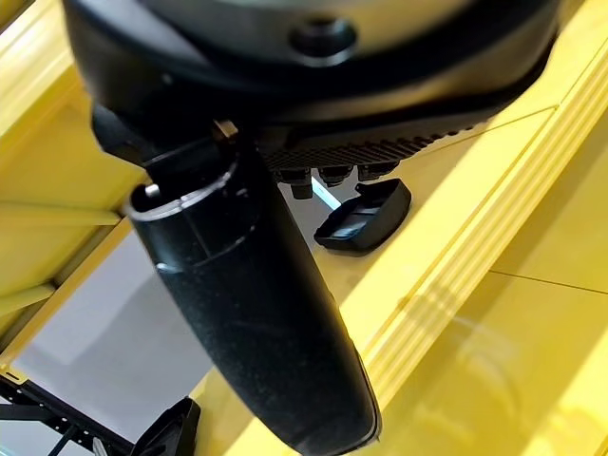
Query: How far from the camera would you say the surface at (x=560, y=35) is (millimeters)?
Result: 432
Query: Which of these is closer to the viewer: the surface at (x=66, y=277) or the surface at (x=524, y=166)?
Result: surface at (x=524, y=166)
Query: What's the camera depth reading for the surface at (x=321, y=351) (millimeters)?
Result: 74
